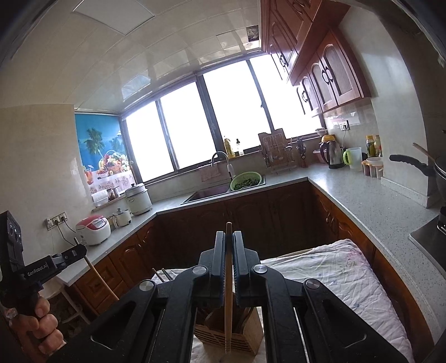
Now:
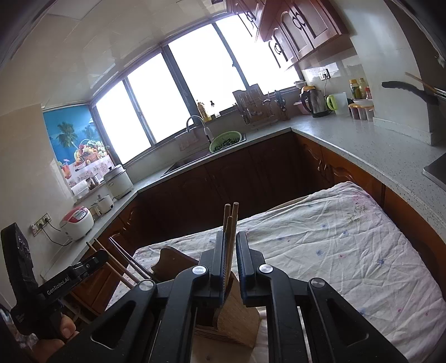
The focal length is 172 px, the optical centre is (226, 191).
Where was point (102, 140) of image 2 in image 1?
[127, 154]
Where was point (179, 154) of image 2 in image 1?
[200, 184]
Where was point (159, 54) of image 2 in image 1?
[194, 82]
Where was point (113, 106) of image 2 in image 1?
[142, 124]
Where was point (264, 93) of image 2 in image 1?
[287, 137]
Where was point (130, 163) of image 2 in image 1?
[151, 183]
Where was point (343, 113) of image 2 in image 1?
[357, 167]
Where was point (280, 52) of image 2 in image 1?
[306, 100]
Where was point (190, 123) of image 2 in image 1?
[215, 157]
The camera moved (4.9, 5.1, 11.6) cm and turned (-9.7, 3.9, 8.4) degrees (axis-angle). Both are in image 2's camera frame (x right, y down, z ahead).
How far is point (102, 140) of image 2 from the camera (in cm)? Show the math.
In image 1: (127, 154)
Lens distortion: too large to triangulate
Depth ≈ 189.6 cm
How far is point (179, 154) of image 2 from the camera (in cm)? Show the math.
In image 1: (200, 184)
Lens distortion: small
Corrected for the turn = (200, 184) rotated by (9.7, -3.9, -8.4) degrees = (184, 159)
Parallax in x = 184 - 179 = 5 px, too small to triangulate
Depth ≈ 183.7 cm
